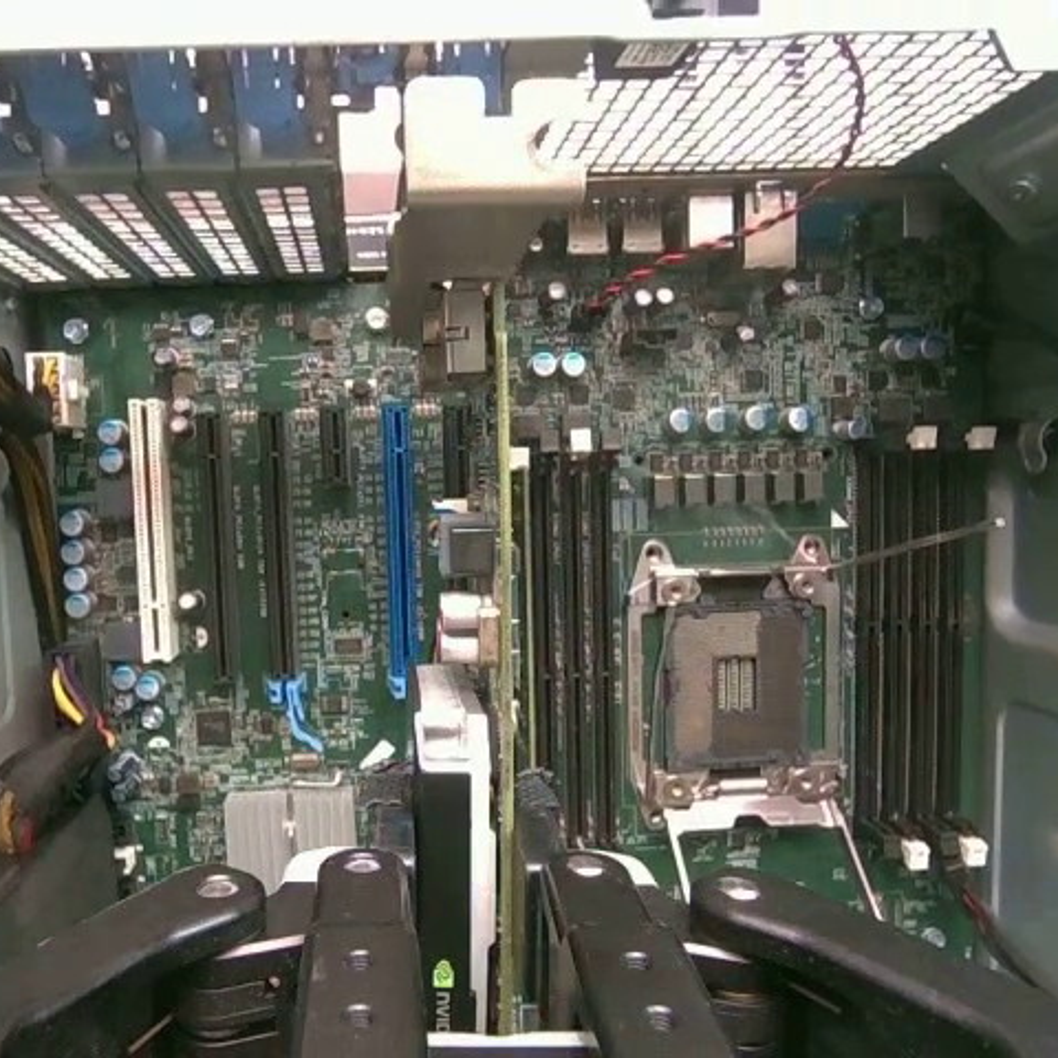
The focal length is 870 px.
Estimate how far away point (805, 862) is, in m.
0.312
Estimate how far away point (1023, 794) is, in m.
0.294
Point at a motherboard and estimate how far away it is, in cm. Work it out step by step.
Position in the image: (732, 430)
Edges: (63, 553), (978, 581)
Size in the image = √((978 − 63)² + (581 − 553)²) = 915 px
Physical size ≈ 31.9 cm
Distance = focal length × physical size ÷ size in the image = 870 × 31.9 ÷ 915 = 30.3 cm
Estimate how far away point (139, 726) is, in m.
0.299
